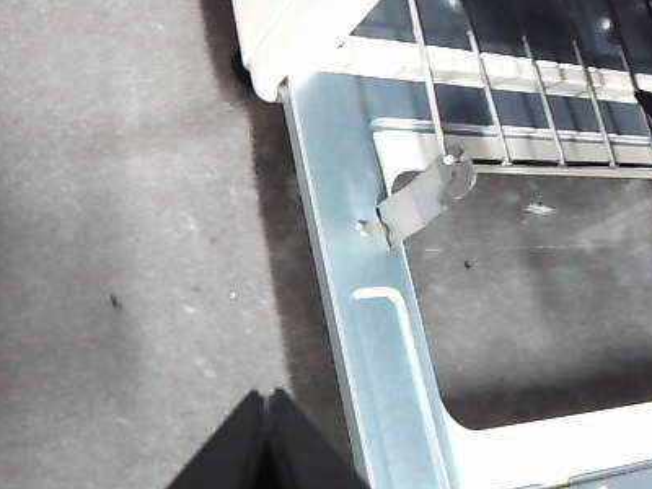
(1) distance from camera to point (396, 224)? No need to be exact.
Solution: Roughly 10 in from the viewpoint.
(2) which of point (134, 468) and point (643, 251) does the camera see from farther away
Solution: Probably point (643, 251).
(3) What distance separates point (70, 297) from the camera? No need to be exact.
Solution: About 9 in from the camera.
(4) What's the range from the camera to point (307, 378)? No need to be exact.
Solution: Roughly 10 in from the viewpoint.
